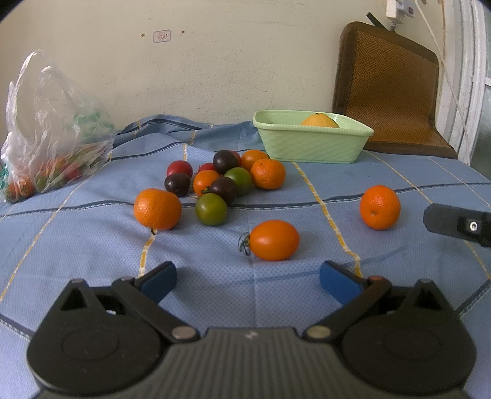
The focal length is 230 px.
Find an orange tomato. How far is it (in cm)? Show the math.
Position in the image: (274, 240)
Edges: (249, 240), (299, 240)
Apparent span = 299 - 249 = 50 px
Real span ≈ 3.5 cm
Distance = focal length × real span / apparent span = 230 × 3.5 / 50 = 16.1 cm
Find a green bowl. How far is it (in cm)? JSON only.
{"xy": [310, 144], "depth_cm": 28.6}
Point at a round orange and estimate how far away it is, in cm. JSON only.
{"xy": [380, 207], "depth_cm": 16.8}
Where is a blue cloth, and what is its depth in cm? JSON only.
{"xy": [384, 172], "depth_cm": 28.3}
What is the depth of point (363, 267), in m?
0.148
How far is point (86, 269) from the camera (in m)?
0.145
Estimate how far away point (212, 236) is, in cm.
18.0
